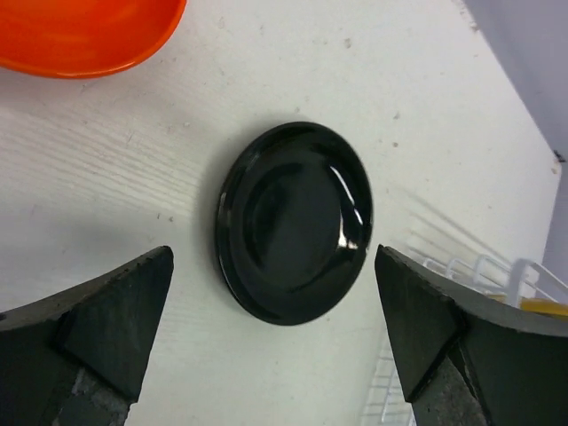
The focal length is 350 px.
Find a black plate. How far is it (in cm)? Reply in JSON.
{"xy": [295, 212], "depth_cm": 26.2}
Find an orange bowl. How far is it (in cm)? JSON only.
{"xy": [66, 39], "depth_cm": 15.2}
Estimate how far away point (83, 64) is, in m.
0.14
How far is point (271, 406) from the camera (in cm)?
27.4
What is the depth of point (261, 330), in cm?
26.1
